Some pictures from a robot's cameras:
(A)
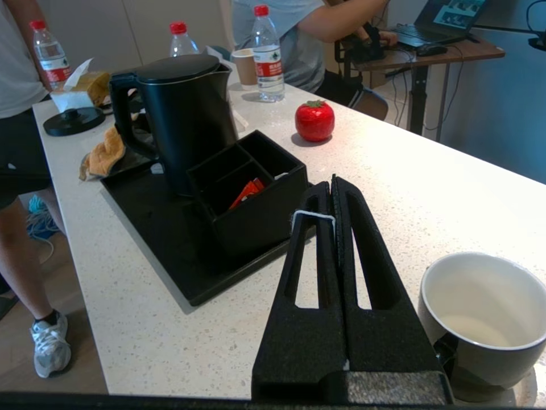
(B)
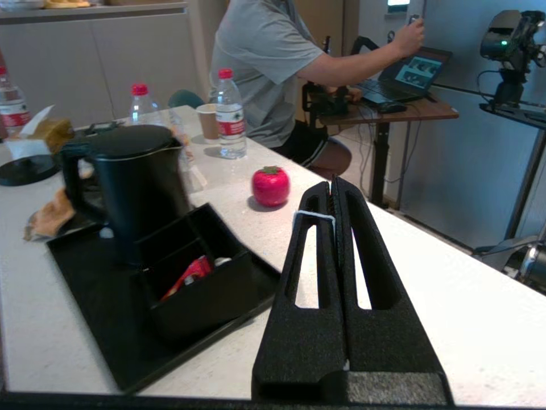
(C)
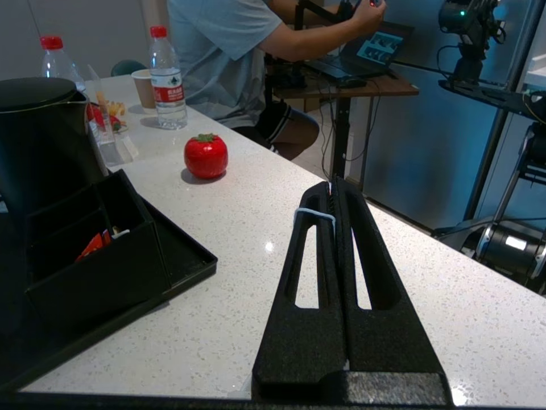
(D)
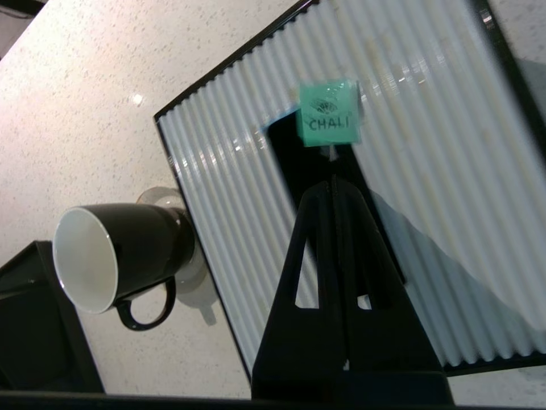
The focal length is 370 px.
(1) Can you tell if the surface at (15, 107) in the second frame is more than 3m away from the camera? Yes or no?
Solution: no
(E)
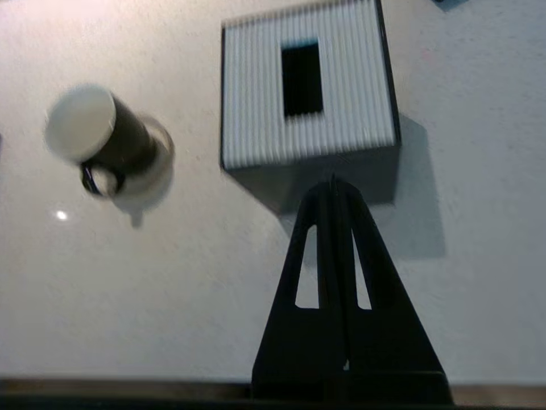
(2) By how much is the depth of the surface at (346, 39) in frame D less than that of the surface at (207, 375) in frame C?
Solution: 0.24m
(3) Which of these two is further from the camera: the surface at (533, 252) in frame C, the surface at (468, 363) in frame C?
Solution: the surface at (533, 252) in frame C
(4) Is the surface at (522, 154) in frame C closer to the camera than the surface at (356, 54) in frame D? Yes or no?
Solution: no
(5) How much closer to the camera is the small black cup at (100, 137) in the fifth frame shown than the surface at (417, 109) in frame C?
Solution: 1.19m
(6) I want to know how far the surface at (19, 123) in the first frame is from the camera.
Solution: roughly 1.10m
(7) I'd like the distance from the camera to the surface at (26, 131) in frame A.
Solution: roughly 1.12m
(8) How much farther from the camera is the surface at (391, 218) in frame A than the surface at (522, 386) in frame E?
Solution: 0.18m
